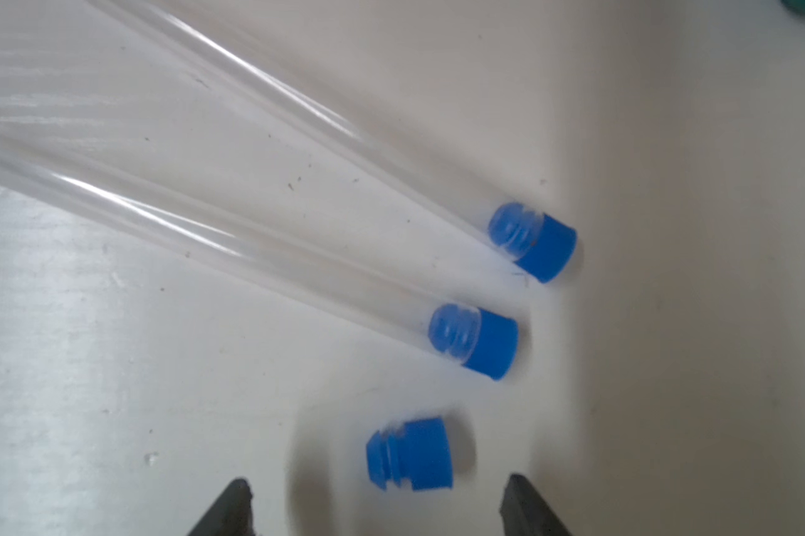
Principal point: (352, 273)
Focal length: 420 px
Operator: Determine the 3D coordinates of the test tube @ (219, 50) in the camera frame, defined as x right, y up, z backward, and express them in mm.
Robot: (-44, 58, -123)
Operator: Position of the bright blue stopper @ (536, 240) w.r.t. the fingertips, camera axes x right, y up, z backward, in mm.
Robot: (45, 57, -20)
